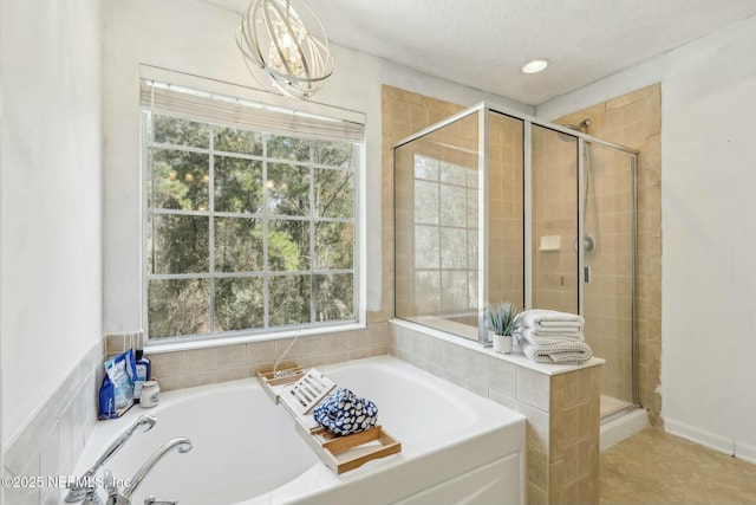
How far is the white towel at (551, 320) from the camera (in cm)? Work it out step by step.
Edge pixels: (518, 319), (583, 319)
Physical size ~ 30.6 cm
Apparent size = 583 - 518 = 65 px
Focal length ~ 360 px
Depth = focal length * physical size / apparent size = 360 * 30.6 / 65 = 169.5 cm
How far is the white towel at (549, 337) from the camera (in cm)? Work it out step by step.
Edge pixels: (514, 334), (584, 341)
Physical size ~ 31.8 cm
Apparent size = sqrt((584 - 514)**2 + (341 - 334)**2) = 70 px
Depth = focal length * physical size / apparent size = 360 * 31.8 / 70 = 163.5 cm
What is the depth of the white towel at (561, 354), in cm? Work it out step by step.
Edge pixels: (522, 352), (592, 352)
Physical size ~ 31.2 cm
Apparent size = 592 - 522 = 70 px
Depth = focal length * physical size / apparent size = 360 * 31.2 / 70 = 160.5 cm
